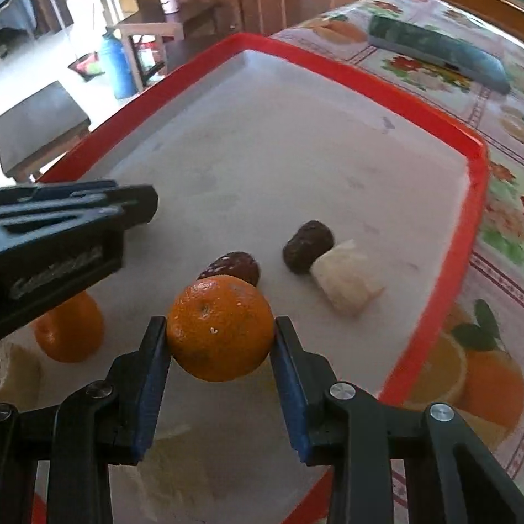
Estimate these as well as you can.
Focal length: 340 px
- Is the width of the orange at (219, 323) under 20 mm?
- No
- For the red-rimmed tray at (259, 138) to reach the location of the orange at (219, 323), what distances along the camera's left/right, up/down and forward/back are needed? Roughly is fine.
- Left: 27 mm, down: 88 mm and back: 105 mm
